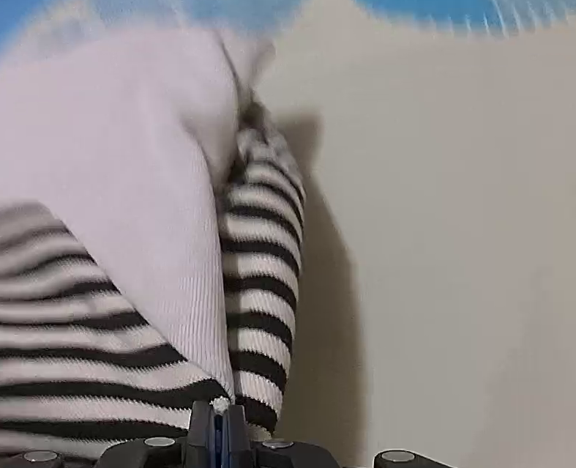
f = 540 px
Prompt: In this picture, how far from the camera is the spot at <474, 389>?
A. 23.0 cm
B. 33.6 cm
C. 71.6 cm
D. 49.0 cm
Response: A

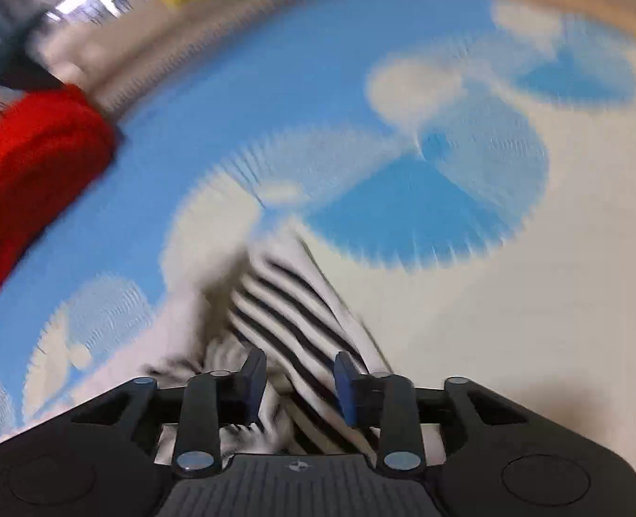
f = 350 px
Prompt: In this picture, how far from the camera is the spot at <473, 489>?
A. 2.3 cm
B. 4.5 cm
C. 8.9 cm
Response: B

